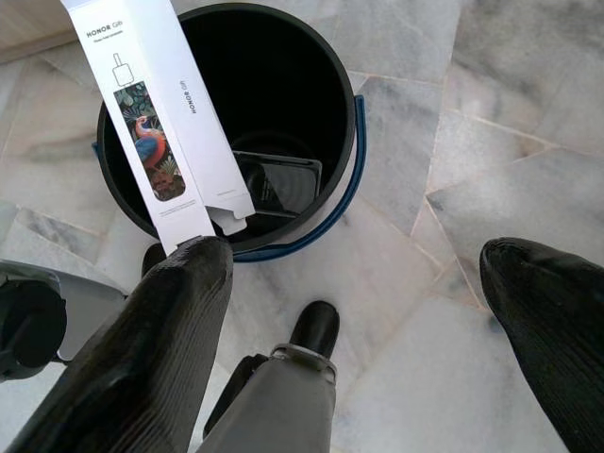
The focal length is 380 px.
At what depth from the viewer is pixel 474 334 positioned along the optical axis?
62.5 centimetres

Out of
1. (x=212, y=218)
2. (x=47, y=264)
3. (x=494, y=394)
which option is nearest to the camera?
(x=212, y=218)

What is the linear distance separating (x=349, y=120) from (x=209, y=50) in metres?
0.217

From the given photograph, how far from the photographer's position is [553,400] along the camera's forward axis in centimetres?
7.5

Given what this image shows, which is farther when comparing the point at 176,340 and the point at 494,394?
the point at 494,394

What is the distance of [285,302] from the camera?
0.660 meters

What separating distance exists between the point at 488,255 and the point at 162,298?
0.250 feet

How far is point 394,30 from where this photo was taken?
72.1cm

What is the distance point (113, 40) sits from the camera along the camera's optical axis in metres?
0.408

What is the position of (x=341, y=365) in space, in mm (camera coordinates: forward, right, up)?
(634, 70, -238)

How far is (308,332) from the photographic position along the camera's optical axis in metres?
0.620

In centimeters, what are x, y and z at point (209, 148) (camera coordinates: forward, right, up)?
(42.8, -10.0, 8.2)

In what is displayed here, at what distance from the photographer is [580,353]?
65 millimetres

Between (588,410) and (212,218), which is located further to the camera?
(212,218)

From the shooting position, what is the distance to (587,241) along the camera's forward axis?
640 millimetres

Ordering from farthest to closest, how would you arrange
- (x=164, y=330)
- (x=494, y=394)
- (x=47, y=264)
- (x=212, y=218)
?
(x=47, y=264) → (x=494, y=394) → (x=212, y=218) → (x=164, y=330)

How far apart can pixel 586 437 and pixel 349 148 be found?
34.6 cm

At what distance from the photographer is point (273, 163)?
697 mm

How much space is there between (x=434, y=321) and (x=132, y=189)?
50.1 cm

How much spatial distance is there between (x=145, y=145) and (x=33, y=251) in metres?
0.481

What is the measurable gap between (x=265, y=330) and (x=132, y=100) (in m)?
0.418

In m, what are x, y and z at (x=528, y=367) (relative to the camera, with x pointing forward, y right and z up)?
(0.083, 0.050, -0.032)

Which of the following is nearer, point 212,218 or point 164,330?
point 164,330
